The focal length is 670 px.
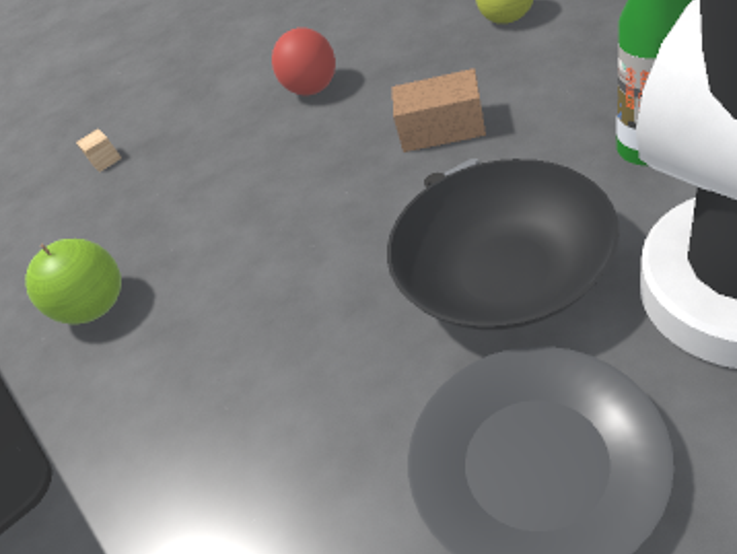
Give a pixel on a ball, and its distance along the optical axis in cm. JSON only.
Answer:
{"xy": [303, 60], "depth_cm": 70.6}

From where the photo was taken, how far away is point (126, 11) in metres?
1.049

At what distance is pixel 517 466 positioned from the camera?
1.313 feet

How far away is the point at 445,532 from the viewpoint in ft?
1.225

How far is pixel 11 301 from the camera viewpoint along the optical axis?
2.137ft

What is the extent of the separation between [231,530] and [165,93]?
587mm

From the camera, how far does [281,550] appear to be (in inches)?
16.13

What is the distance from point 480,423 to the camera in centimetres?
42.6

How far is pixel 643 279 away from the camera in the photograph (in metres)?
0.442

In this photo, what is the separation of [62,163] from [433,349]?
53.7cm

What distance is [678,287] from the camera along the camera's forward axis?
0.419 m

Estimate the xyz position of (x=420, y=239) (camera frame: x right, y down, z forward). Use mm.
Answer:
(42, -28, 532)

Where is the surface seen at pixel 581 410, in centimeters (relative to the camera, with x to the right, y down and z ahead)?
(13.5, 8.5, 41.2)
